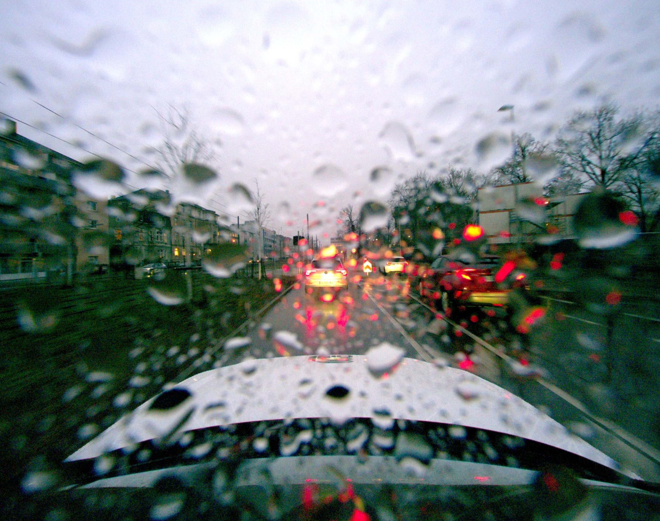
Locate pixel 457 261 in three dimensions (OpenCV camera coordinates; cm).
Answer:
(296, 2, 639)

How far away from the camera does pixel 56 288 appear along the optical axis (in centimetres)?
1654

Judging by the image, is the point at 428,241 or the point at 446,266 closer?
the point at 446,266

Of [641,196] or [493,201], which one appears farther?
[641,196]

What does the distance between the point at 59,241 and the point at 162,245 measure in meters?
28.7

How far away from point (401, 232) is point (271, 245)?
58.1ft

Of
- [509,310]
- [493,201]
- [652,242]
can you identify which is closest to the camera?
[509,310]

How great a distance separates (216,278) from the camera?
22.0 metres

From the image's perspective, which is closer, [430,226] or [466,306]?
[466,306]

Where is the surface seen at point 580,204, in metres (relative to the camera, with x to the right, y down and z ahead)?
(33.96, -7.54, 37.21)

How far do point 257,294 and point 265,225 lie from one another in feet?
26.1

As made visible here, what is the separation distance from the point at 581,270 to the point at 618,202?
39.0 metres

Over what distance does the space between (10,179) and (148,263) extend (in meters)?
23.4

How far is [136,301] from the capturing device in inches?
421

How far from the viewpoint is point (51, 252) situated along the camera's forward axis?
34719 mm

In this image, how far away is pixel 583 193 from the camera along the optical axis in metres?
37.0

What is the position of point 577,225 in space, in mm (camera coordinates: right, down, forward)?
(33712, -4743, 37444)

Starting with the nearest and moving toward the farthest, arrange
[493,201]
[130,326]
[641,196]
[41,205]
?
[130,326]
[493,201]
[41,205]
[641,196]

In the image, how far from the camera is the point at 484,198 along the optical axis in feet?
103

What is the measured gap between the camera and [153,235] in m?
55.8

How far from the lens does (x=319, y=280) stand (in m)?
10.0

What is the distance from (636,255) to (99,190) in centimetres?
6022

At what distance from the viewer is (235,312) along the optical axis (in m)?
6.88
